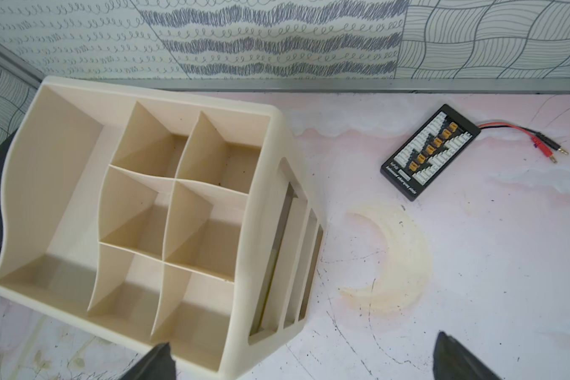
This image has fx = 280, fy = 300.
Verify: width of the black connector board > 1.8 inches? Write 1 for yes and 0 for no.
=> 1
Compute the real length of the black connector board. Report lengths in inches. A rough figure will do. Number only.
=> 6
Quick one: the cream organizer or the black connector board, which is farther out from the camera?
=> black connector board
